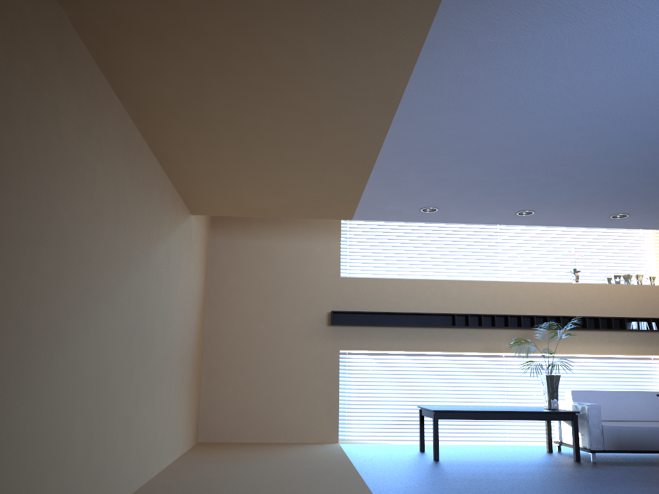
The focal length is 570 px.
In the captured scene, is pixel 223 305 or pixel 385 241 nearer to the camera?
pixel 223 305

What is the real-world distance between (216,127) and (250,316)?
4585mm

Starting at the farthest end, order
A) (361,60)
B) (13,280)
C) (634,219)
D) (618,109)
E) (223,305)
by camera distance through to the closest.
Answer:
1. (223,305)
2. (634,219)
3. (618,109)
4. (361,60)
5. (13,280)

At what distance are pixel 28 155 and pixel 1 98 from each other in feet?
1.13

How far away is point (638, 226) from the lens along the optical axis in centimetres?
765

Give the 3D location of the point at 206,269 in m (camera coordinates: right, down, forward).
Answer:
(-1.90, 0.11, 8.78)

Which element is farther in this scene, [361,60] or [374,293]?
[374,293]

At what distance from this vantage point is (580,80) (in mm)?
3880

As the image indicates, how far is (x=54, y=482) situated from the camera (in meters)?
3.27

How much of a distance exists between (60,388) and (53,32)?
2002 millimetres

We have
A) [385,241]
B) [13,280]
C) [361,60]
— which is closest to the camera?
[13,280]

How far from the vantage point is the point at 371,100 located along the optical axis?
4202 millimetres

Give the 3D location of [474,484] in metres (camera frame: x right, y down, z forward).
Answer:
(1.41, 2.16, 5.53)

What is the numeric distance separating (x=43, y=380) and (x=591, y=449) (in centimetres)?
651

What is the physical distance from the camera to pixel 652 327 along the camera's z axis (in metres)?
9.06

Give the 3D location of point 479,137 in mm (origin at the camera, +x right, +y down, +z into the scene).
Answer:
(1268, -1057, 4835)

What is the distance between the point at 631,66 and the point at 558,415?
193 inches

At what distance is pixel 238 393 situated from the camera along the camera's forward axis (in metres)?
8.63

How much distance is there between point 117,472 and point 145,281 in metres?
1.64

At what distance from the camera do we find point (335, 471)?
616cm

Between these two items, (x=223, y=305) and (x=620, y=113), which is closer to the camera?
(x=620, y=113)

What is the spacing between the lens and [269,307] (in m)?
8.91

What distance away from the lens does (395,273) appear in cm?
950
